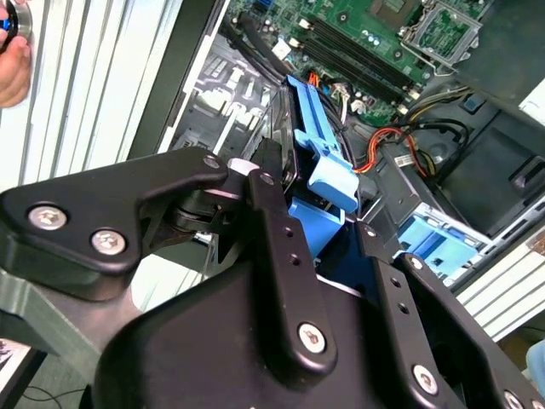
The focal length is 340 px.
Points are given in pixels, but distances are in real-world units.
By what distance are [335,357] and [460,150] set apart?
0.456 m

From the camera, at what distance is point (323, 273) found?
0.124m

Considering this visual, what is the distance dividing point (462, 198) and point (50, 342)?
0.438 meters

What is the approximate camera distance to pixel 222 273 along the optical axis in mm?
80

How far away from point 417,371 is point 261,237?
0.046 metres

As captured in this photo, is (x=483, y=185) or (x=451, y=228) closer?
(x=451, y=228)

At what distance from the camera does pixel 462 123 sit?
1.257 feet

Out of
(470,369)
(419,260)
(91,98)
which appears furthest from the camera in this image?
(91,98)

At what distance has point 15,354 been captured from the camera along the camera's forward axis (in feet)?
2.216

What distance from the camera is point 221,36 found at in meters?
0.371

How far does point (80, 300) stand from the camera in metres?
0.065

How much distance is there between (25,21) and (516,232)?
0.567m

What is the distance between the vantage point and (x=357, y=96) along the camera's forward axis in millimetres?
392

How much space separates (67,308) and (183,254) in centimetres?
27.8

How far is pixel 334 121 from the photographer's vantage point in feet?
1.166

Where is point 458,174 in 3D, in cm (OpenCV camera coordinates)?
(24.2, -3.7, 43.2)

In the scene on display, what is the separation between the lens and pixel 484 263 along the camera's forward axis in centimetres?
33.7

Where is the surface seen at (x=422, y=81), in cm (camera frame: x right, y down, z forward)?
(17.7, -14.1, 39.0)

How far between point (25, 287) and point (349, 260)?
0.290 ft

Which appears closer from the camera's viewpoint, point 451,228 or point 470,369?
point 470,369

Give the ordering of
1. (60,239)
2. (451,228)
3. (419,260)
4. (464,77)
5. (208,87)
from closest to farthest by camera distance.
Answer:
(60,239) → (419,260) → (208,87) → (451,228) → (464,77)

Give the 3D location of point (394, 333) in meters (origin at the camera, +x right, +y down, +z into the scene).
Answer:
(0.028, 0.030, 0.076)
